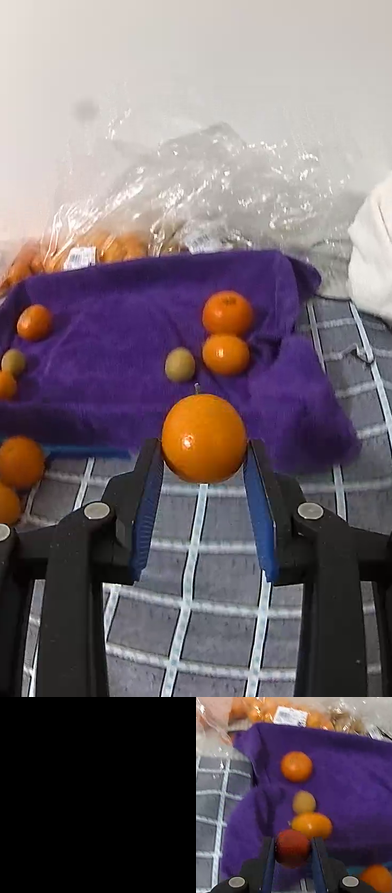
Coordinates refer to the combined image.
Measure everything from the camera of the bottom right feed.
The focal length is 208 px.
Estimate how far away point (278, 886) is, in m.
0.179
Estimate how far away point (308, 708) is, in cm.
39.3
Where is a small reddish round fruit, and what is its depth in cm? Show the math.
Pixel: (292, 847)
Edges: (292, 828), (294, 866)
Size in the image = sqrt((294 - 292)**2 + (866 - 828)**2) = 38 px
Real size ~ 2.2 cm
Depth = focal length * real size / size in the image = 208 * 2.2 / 38 = 12.0 cm
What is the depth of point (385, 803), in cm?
28.8
